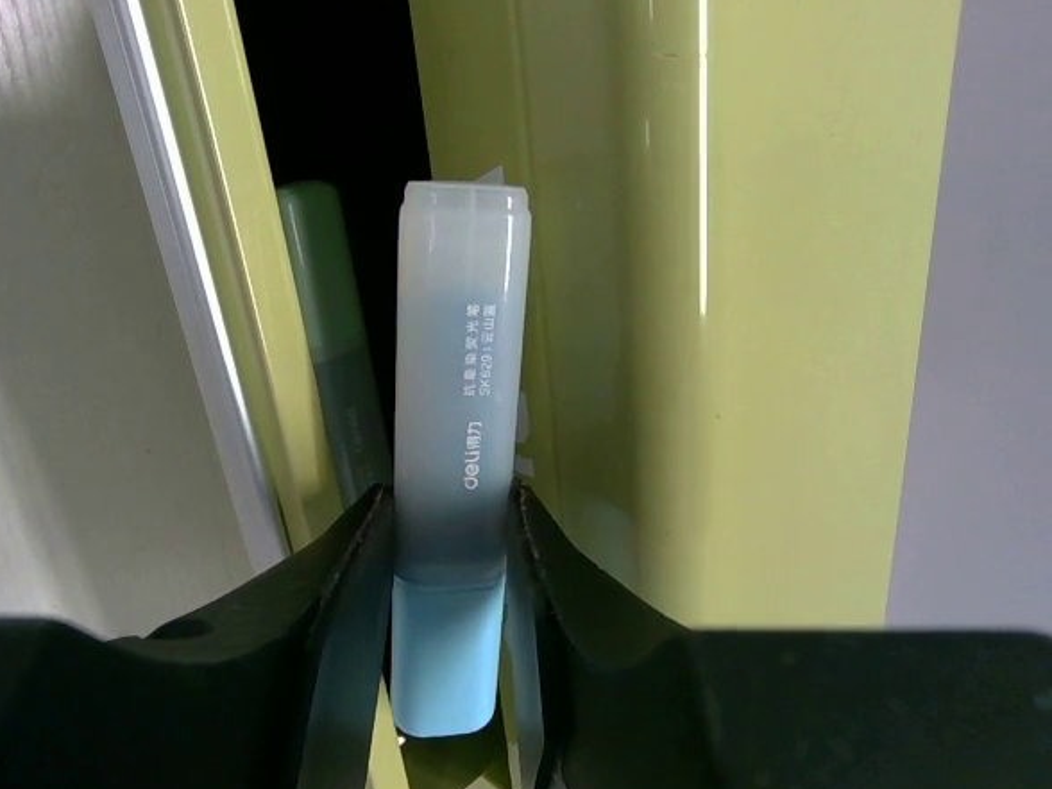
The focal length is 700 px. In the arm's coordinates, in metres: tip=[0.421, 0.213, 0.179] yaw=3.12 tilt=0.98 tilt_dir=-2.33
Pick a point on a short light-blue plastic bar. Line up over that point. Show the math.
Short light-blue plastic bar: pixel (458, 519)
Spot straight below the gripper: (154, 395)
Gap right in the image ≈ -0.008 m, ignoring height (the point only appears right of the landing spot because of the viewpoint)
Gap up in the image ≈ 0.001 m
Image right, in the arm's axes = (cos(yaw), sin(yaw)) = (cos(3.12), sin(3.12)) = (-1.000, 0.022)
Image up, in the arm's axes = (-sin(yaw), cos(yaw)) = (-0.022, -1.000)
Move = gap right * image right + gap up * image up = -0.008 * (-1.000, 0.022) + 0.001 * (-0.022, -1.000) = (0.008, -0.001) m
Goal = tip + move = (0.421, 0.213) + (0.008, -0.001) = (0.429, 0.212) m
Length of the move = sqrt(0.008^2 + (-0.001)^2) = 0.008 m
Lined up already (within 0.02 m)? 0.008 < 0.02, so yes
